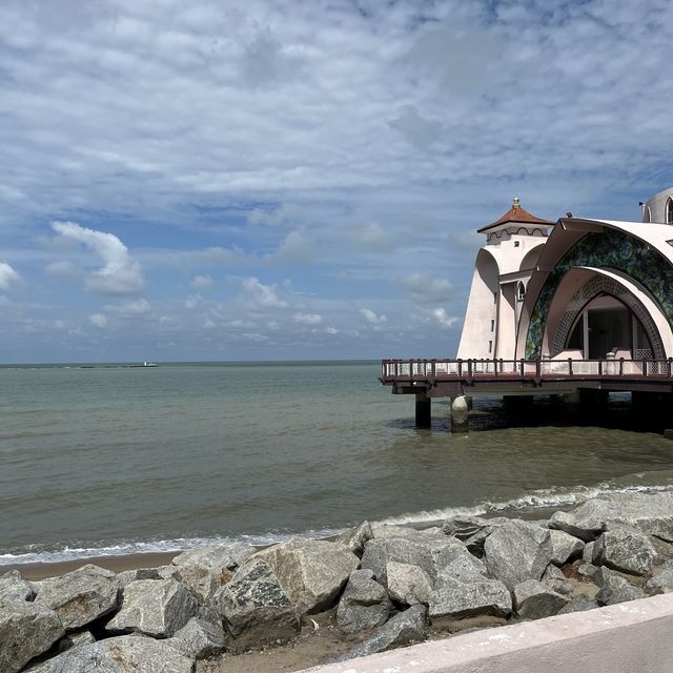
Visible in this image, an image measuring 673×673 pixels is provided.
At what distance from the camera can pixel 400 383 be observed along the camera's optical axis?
22.8 m

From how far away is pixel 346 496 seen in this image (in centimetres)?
1384

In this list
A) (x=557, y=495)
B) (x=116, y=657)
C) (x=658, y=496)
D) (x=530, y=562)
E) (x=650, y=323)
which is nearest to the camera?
(x=116, y=657)

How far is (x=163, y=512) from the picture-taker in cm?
1295

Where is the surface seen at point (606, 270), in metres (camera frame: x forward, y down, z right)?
(25.41, -2.47, 10.15)

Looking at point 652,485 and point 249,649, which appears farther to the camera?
point 652,485

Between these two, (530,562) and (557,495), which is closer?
(530,562)

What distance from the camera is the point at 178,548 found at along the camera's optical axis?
1061cm

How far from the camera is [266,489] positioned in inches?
580

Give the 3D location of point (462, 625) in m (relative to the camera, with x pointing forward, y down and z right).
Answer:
(5.63, 2.41, 1.05)

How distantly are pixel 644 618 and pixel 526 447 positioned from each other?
17.9 m

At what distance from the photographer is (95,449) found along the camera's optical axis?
21406 mm

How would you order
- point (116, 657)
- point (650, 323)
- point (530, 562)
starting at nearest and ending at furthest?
point (116, 657), point (530, 562), point (650, 323)

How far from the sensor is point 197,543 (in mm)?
10938

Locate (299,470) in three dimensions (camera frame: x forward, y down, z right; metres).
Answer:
(16.98, 3.37, -0.94)

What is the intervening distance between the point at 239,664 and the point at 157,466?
13.5 metres

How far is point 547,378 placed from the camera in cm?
2277

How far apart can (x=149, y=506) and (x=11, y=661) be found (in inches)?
347

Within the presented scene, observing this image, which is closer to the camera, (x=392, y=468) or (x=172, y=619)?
(x=172, y=619)

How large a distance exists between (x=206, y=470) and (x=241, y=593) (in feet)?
39.4

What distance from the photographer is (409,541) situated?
7301 mm

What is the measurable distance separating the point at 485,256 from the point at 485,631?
30.3 meters

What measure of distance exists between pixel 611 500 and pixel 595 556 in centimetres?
232
